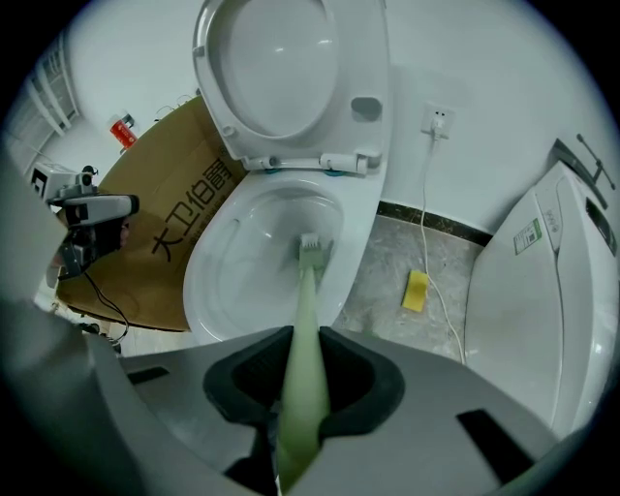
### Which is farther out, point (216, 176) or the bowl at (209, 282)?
point (216, 176)

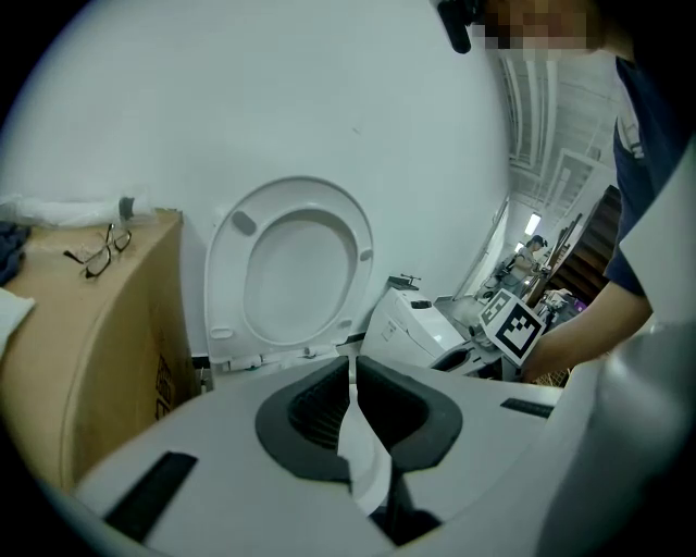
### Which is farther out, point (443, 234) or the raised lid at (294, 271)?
point (443, 234)

